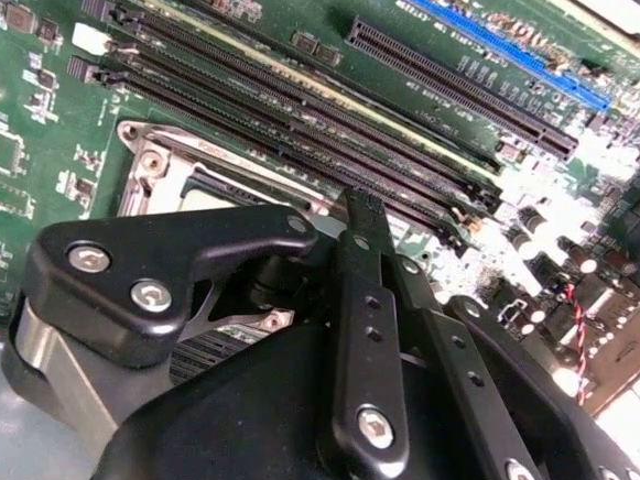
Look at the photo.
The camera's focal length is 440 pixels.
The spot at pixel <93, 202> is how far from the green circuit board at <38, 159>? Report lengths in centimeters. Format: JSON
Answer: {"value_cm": 2.5}
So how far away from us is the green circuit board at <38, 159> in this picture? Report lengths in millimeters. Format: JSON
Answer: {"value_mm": 168}
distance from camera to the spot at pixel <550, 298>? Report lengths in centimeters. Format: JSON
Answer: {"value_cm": 18.8}
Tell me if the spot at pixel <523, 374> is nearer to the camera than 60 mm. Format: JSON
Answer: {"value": false}
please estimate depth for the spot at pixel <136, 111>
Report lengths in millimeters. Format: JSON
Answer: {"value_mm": 160}
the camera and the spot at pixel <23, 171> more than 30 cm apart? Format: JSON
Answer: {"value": false}
